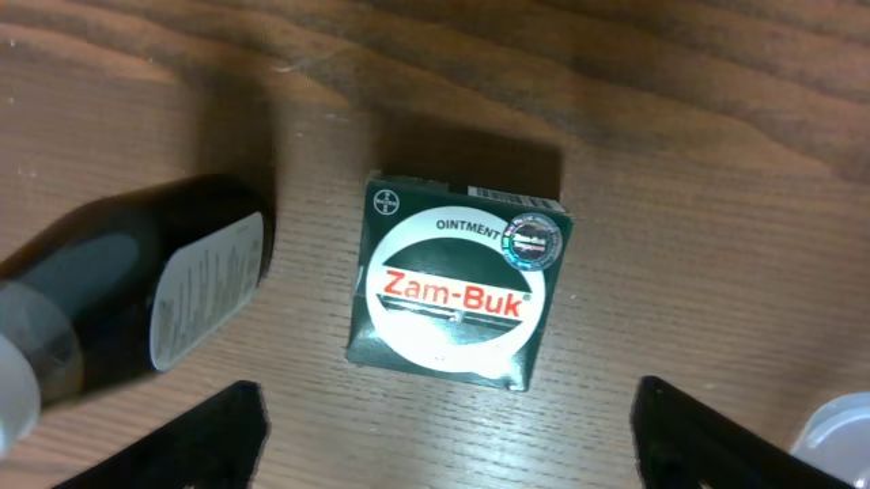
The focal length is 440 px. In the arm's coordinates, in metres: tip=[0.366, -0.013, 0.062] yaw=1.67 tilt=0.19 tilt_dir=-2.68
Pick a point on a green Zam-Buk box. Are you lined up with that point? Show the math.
Green Zam-Buk box: at (464, 245)
Where the gripper would land: (445, 313)
Offset right in the image ≈ 0.006 m
Offset up in the image ≈ 0.022 m
Image right, in the arm's axes = (cos(yaw), sin(yaw)) = (cos(1.67), sin(1.67)) = (-0.099, 0.995)
Image up, in the arm's axes = (-sin(yaw), cos(yaw)) = (-0.995, -0.099)
Move = offset right * image right + offset up * image up = 0.006 * (-0.099, 0.995) + 0.022 * (-0.995, -0.099) = (-0.022, 0.004) m
Target = tip + move = (0.366, -0.013) + (-0.022, 0.004) = (0.344, -0.009) m
Distance to move = sqrt((-0.022)^2 + 0.004^2) = 0.022 m
Lined up (within 0.02 m)? 0.022 >= 0.02, so no
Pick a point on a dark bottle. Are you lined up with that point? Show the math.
Dark bottle: at (125, 284)
Where the gripper would land: (445, 313)
Offset right in the image ≈ -0.069 m
Offset up in the image ≈ 0.023 m
Image right, in the arm's axes = (cos(yaw), sin(yaw)) = (cos(1.67), sin(1.67)) = (-0.099, 0.995)
Image up, in the arm's axes = (-sin(yaw), cos(yaw)) = (-0.995, -0.099)
Move = offset right * image right + offset up * image up = -0.069 * (-0.099, 0.995) + 0.023 * (-0.995, -0.099) = (-0.016, -0.071) m
Target = tip + move = (0.366, -0.013) + (-0.016, -0.071) = (0.350, -0.084) m
Distance to move = sqrt((-0.016)^2 + (-0.071)^2) = 0.073 m
Lined up (within 0.02 m)? 0.073 >= 0.02, so no
